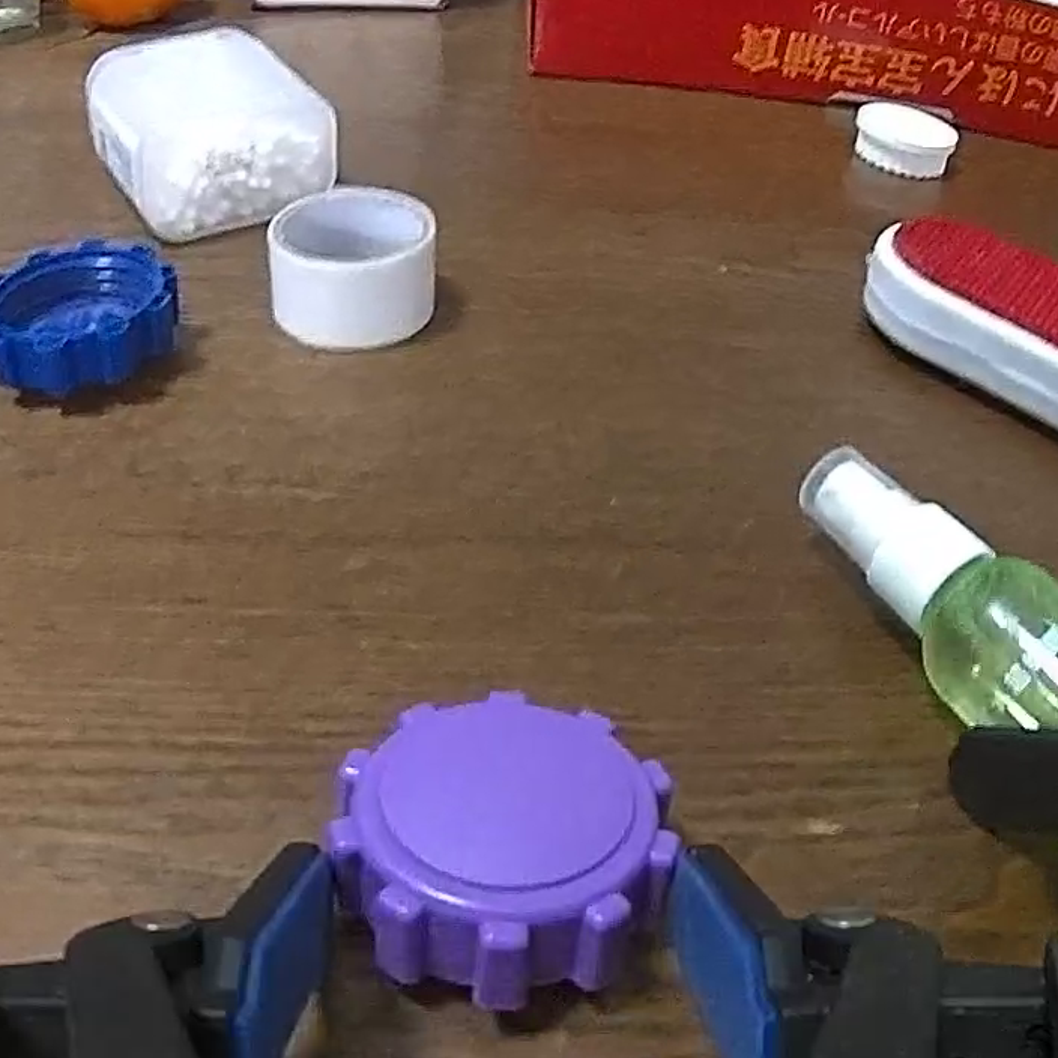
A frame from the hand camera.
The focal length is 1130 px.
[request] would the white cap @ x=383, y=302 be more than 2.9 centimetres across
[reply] yes
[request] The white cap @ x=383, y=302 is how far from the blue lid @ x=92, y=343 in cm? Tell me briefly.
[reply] They're about 7.5 centimetres apart.
